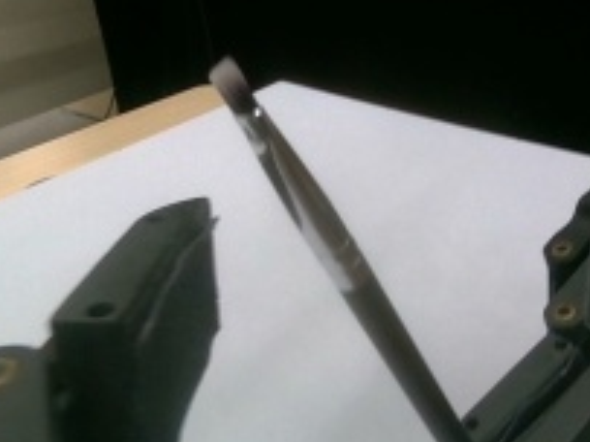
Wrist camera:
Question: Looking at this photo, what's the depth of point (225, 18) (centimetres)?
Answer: roughly 141.1 cm

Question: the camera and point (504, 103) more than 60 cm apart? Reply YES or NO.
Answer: YES

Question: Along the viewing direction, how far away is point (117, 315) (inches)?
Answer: roughly 2.7 in

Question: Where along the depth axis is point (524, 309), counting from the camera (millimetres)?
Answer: roughly 325 mm

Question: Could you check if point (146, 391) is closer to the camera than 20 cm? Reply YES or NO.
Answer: YES

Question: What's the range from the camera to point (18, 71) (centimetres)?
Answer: roughly 162.1 cm

